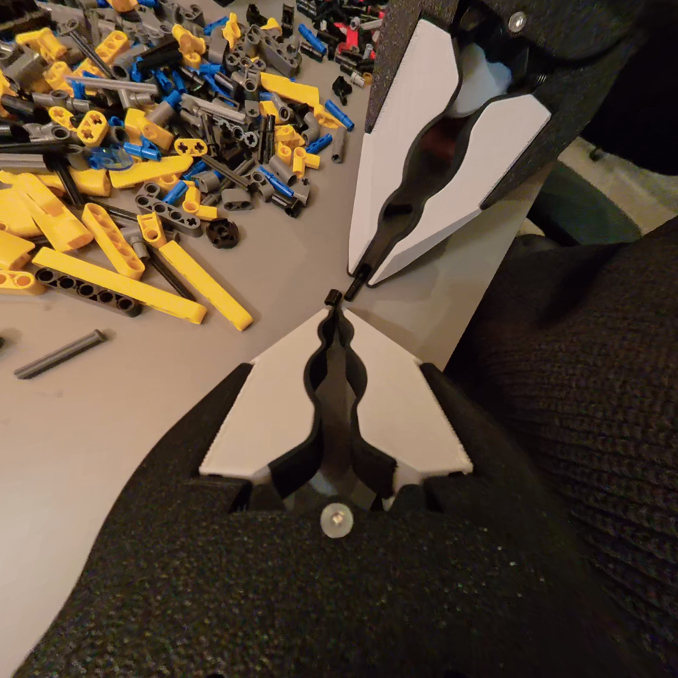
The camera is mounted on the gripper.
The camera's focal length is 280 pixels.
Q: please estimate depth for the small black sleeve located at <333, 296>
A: Maybe 155 mm.
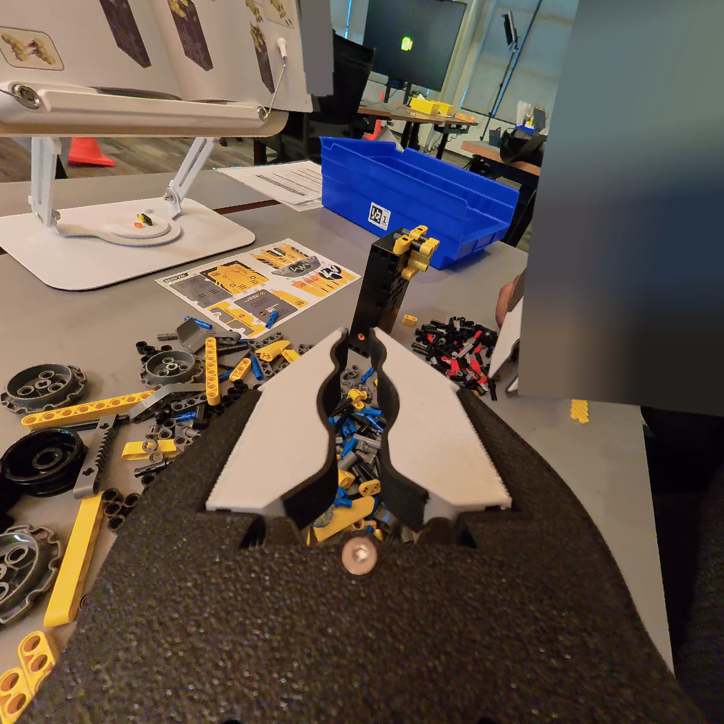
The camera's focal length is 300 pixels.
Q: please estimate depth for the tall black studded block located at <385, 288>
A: Maybe 243 mm.
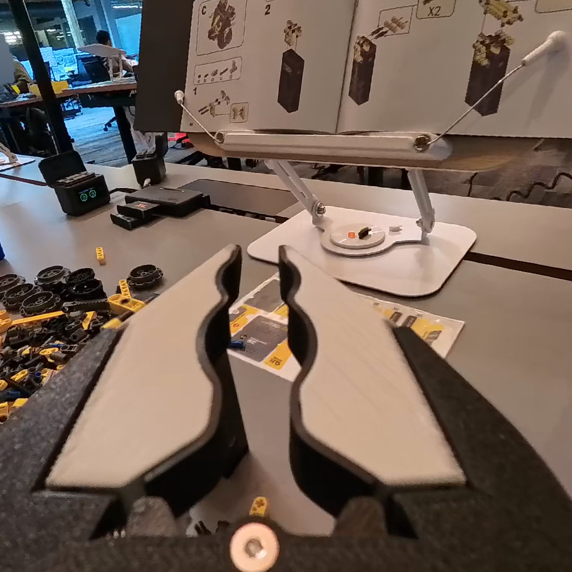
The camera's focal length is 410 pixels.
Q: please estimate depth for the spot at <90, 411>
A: Maybe 73 mm.
